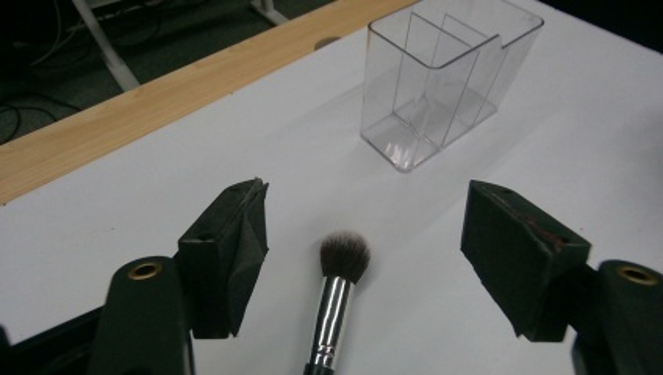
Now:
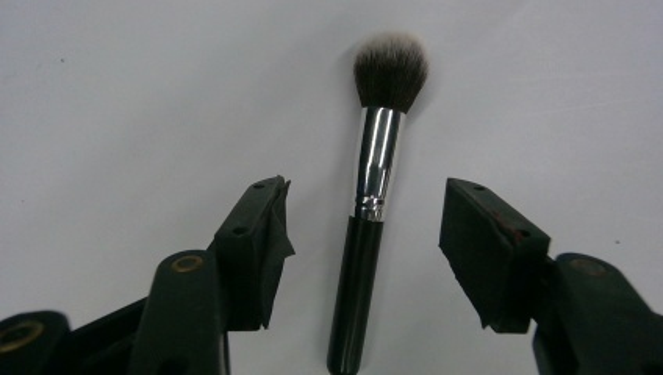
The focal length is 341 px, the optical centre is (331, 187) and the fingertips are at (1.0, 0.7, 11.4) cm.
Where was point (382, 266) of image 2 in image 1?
out of view
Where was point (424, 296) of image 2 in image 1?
out of view
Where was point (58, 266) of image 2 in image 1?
out of view
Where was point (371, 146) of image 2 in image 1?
[327, 304]
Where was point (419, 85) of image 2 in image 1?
[363, 264]
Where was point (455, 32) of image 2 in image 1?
[390, 235]
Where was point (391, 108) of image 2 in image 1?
[344, 278]
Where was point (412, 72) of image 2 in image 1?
[357, 254]
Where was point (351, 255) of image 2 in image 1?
out of view
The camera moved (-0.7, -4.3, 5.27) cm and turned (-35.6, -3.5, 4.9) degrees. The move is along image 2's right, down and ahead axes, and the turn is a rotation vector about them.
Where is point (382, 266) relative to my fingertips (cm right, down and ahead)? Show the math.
Same point in image 1: out of view, so can't triangulate
Depth ≈ 17.1 cm
Right of the camera = (x - centre x) × depth / focal length = (382 - 331) × 17.1 / 341 = 2.6 cm
Down from the camera = (y - centre y) × depth / focal length = (266 - 187) × 17.1 / 341 = 4.0 cm
From the fingertips = (right, down, depth) - fingertips = (2.6, 4.0, 17.1) - (1.0, 0.7, 11.4) = (1.6, 3.3, 5.7) cm
Would the fingertips close on that exact spot? no
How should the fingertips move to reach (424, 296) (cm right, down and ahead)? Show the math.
Same point in image 1: out of view, so can't triangulate
Depth ≈ 17.0 cm
Right of the camera = (x - centre x) × depth / focal length = (424 - 331) × 17.0 / 341 = 4.6 cm
Down from the camera = (y - centre y) × depth / focal length = (296 - 187) × 17.0 / 341 = 5.4 cm
From the fingertips = (right, down, depth) - fingertips = (4.6, 5.4, 17.0) - (1.0, 0.7, 11.4) = (3.6, 4.7, 5.6) cm
Would the fingertips close on that exact spot? no
